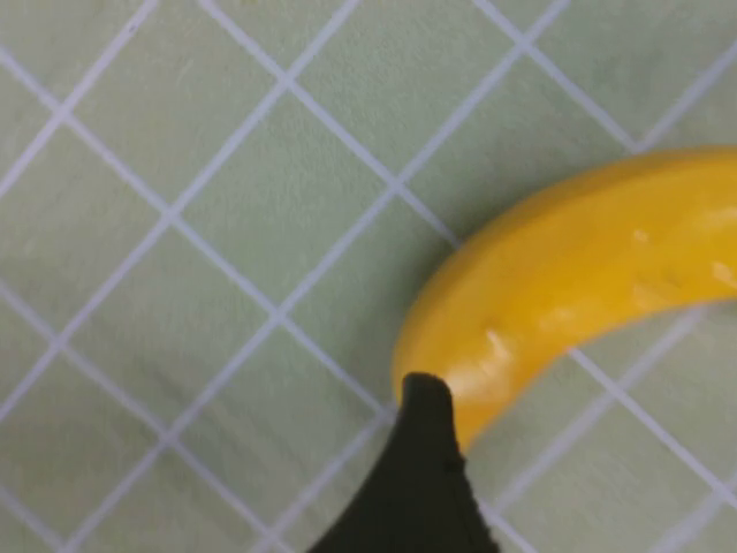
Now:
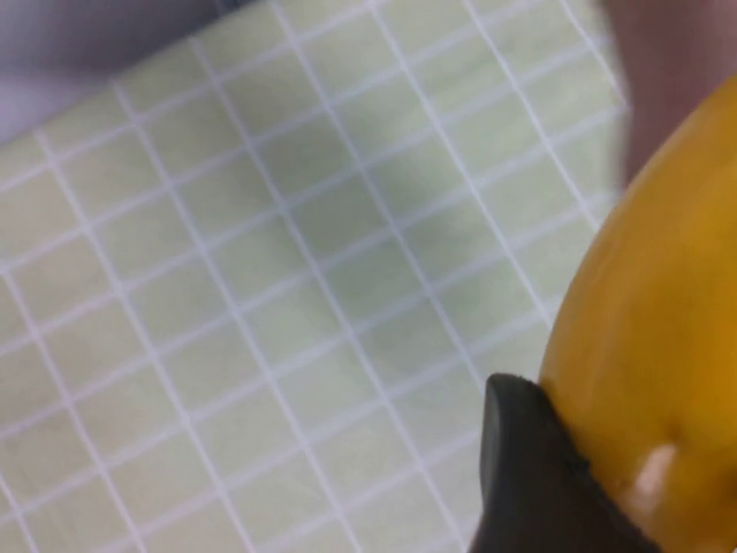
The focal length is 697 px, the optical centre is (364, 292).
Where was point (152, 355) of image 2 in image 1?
[280, 85]
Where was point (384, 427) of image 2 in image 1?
out of view
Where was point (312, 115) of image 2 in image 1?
out of view
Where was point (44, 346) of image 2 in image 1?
[88, 135]
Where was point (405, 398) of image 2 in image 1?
out of view
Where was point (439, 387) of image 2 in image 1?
out of view
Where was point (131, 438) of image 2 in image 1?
[300, 245]
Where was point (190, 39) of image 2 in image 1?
out of view
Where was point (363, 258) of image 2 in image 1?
out of view
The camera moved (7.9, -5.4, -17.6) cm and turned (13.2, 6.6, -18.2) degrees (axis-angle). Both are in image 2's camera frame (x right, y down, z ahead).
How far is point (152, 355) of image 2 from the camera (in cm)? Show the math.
In image 1: (280, 85)
Lens distortion: small
Without the rotation = (280, 85) rotated by (-13.2, -6.6, 18.2) degrees = (246, 219)
Shift in y = 219 - 355 = -136 px
Pixels from centre = 219 - 292 = -73 px
Depth = (focal length * move down - pixels from centre * move ahead) / shift = (697 * (-5.4) - (-73) * (-17.6)) / (-136) = (-3763.8 - 1284.8) / (-136) = -5048.6 / (-136) = 37.1 cm
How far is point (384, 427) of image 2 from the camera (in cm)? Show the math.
In image 1: out of view, so can't triangulate
Estimated depth: about 36.9 cm
